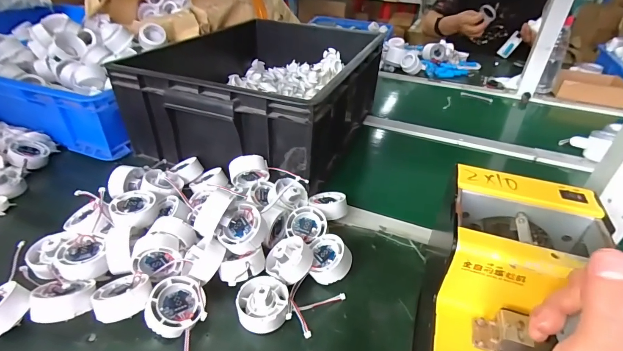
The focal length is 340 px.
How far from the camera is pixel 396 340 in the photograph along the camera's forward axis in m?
0.346

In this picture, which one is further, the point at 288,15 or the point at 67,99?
the point at 288,15

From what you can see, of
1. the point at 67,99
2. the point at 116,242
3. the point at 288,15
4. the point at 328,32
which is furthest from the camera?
the point at 288,15

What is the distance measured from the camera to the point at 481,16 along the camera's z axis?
1164 mm

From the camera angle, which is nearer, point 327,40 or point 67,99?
point 67,99

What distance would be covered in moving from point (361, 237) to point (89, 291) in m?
0.319

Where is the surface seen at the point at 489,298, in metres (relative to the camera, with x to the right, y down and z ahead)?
(0.153, 0.105, 0.290)

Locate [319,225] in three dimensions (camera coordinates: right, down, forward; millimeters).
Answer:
(11, 65, 440)

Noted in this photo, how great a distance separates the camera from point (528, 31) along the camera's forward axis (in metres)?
1.166

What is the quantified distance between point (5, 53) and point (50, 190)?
1.001 ft

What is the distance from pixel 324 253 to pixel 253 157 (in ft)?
0.549

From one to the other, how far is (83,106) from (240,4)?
47.7cm

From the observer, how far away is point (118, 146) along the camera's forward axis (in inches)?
23.48

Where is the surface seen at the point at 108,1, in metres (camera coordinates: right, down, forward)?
(-0.485, -0.415, 0.809)

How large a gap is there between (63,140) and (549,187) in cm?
74.4

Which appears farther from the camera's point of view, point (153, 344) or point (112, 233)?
point (112, 233)

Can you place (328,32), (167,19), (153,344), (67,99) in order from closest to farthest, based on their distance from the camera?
(153,344), (67,99), (167,19), (328,32)

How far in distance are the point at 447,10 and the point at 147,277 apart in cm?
152.6

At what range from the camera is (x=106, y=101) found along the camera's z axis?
552 millimetres

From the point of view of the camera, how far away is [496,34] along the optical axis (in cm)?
141.6

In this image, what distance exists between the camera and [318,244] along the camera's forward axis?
0.417 m

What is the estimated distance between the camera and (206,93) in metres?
0.472

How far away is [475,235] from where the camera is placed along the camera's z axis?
27.0 centimetres
